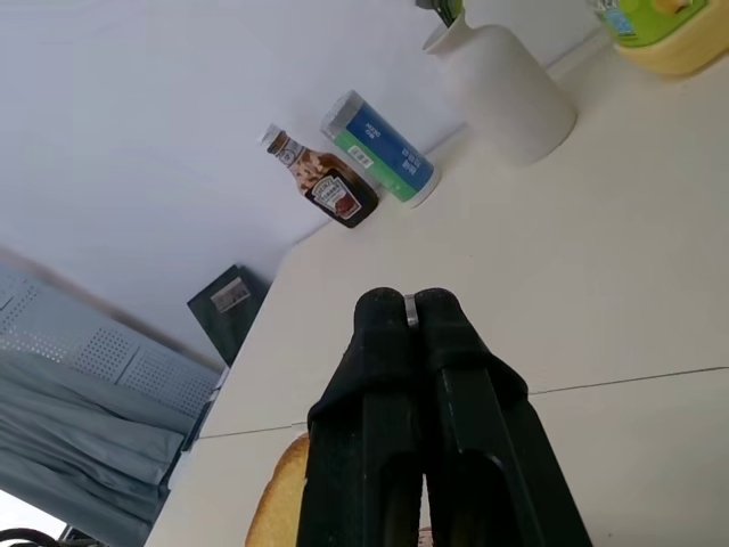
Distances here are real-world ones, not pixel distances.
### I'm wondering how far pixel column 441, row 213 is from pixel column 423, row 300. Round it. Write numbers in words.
Forty-one centimetres.

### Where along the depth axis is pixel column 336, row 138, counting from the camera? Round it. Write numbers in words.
Fifty centimetres.

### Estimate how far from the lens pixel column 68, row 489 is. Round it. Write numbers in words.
One hundred fifteen centimetres.

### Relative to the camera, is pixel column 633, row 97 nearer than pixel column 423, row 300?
No.

